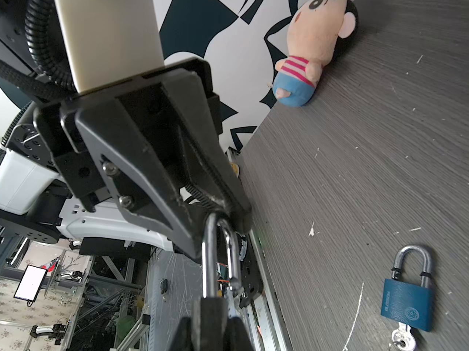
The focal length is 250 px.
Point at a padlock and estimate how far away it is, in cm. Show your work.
Pixel: (406, 307)
Opposite edges: (405, 323), (415, 245)
Size in pixels = √((415 − 405)² + (323 − 245)²) = 79 px
Real size ≈ 7.1 cm
Depth = focal length × real size / size in pixels = 250 × 7.1 / 79 = 22.5 cm
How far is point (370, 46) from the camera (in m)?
0.387
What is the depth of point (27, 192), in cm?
32.3
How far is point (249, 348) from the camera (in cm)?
7.2
